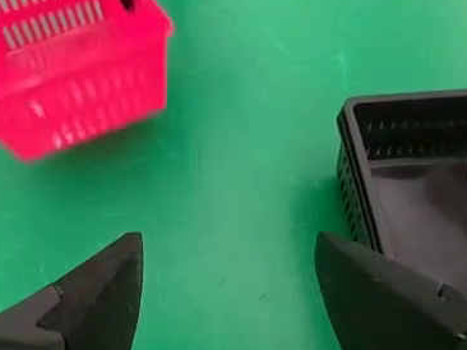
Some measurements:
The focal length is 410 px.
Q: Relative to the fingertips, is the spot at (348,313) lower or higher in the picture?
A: lower
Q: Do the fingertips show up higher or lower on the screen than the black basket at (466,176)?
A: lower
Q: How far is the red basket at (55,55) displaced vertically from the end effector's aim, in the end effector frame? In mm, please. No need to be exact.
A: up: 34mm
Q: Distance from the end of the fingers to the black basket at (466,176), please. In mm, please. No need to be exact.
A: 226mm
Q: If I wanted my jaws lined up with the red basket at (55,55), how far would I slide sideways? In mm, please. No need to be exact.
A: left: 105mm
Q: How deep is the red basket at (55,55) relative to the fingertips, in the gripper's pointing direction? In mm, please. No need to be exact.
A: 202mm
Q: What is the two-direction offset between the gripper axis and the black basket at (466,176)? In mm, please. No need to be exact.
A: right: 166mm, down: 36mm
